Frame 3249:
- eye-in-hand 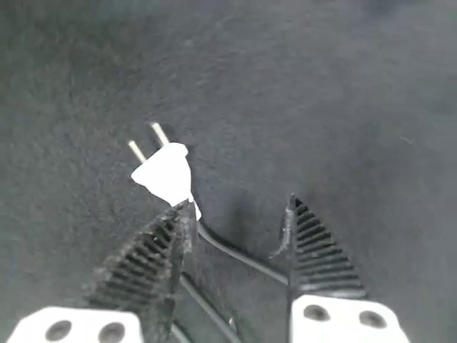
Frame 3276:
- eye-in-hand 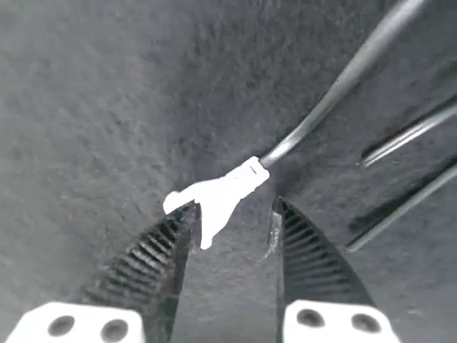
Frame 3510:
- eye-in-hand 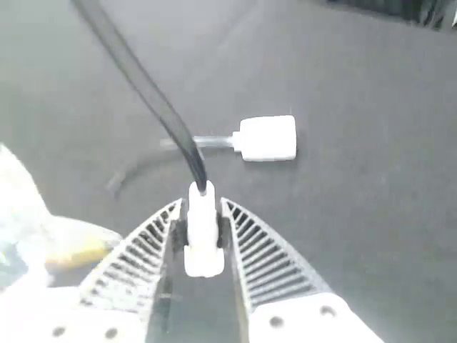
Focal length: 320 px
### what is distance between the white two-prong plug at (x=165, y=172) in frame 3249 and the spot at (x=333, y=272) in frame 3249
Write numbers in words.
Nine centimetres

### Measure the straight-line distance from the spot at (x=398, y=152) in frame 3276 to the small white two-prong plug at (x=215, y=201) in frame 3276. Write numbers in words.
Seven centimetres

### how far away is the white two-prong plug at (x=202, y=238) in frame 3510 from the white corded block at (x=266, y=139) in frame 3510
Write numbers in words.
Eighteen centimetres

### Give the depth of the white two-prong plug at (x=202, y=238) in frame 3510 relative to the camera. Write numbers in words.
Twelve centimetres

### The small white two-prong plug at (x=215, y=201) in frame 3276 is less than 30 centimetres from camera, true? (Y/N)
Y

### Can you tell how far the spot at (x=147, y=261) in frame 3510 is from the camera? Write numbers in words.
Ten centimetres

